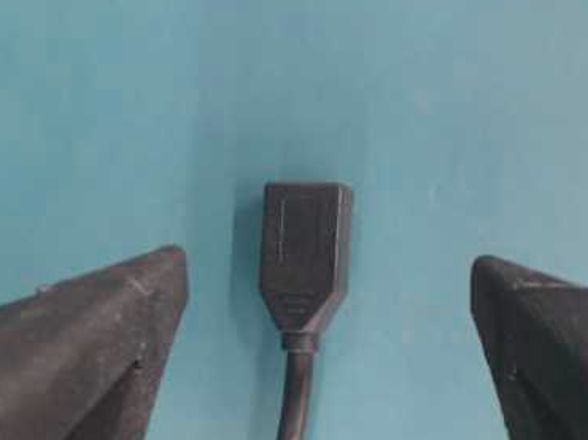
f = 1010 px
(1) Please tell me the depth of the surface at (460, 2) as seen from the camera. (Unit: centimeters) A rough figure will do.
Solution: 22
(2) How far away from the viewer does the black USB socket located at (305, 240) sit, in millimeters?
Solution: 209
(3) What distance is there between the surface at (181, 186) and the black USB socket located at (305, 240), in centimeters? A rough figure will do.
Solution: 3
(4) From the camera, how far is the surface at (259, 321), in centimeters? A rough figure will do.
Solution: 22
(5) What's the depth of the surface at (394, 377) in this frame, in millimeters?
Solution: 218
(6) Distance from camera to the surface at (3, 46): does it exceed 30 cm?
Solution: no
